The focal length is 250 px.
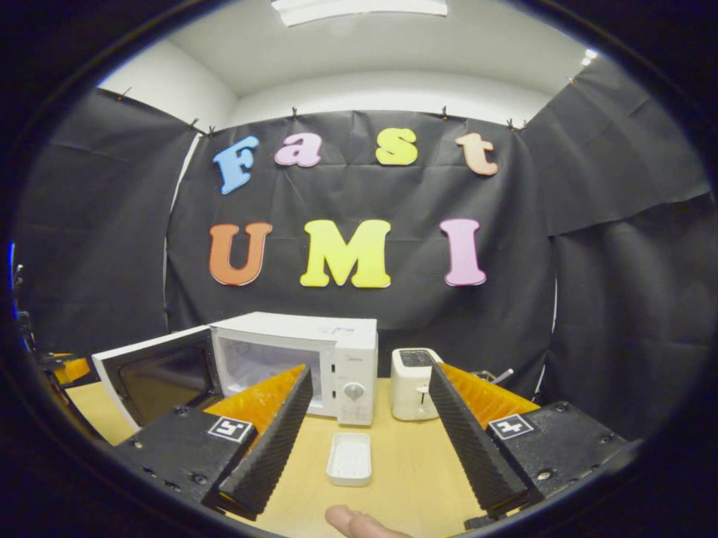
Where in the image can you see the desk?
(403,463)

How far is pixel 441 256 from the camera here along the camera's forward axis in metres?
0.910

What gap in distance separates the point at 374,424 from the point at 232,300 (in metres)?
0.802

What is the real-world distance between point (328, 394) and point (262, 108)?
174.6 centimetres

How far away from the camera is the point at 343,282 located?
95.3 cm

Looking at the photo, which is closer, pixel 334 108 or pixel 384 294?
pixel 384 294

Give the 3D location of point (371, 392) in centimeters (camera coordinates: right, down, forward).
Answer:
(2.5, 28.8, 43.5)

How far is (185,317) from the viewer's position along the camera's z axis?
0.874 meters

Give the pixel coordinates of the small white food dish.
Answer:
[349,457]

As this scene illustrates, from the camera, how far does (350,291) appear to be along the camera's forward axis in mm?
944

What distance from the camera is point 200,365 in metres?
0.436

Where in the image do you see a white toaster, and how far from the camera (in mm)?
[412, 382], 473 mm

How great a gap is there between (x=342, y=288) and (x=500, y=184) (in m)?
0.887

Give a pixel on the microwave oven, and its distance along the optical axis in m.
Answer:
[355,369], 0.441 m

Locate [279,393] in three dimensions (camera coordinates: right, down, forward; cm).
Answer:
(-4.3, 7.5, 10.8)

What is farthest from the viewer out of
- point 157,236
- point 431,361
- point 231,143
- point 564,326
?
point 231,143

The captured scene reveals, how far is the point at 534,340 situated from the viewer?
790 millimetres

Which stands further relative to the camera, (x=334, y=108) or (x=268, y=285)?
(x=334, y=108)

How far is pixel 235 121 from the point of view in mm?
1142

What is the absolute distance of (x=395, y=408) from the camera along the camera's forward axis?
19.21 inches

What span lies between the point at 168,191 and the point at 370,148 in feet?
3.430
